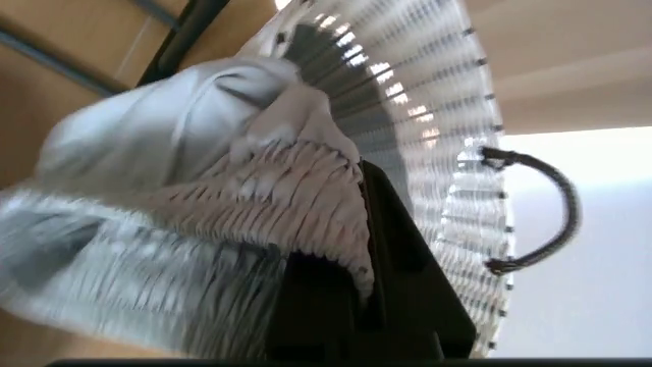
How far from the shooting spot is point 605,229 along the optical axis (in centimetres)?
66.7

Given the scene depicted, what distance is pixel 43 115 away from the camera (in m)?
0.450

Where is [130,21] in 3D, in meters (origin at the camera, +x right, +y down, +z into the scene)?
(-0.289, -0.241, 0.486)

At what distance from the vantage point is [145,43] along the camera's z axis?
1.652 ft

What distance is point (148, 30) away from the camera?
502 millimetres

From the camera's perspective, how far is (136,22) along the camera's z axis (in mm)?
491

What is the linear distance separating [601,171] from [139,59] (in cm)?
90.1

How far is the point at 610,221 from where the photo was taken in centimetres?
66.1

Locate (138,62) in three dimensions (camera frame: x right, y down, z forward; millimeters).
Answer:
(-288, -187, 504)

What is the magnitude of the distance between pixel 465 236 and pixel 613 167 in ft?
1.602

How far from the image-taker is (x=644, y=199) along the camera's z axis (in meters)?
0.635

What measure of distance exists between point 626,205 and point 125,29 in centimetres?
95.1

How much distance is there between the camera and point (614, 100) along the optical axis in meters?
0.604

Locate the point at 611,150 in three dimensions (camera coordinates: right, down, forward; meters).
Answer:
(0.583, -0.066, 0.654)

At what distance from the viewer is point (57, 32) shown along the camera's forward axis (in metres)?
0.440

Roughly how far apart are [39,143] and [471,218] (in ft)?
1.925
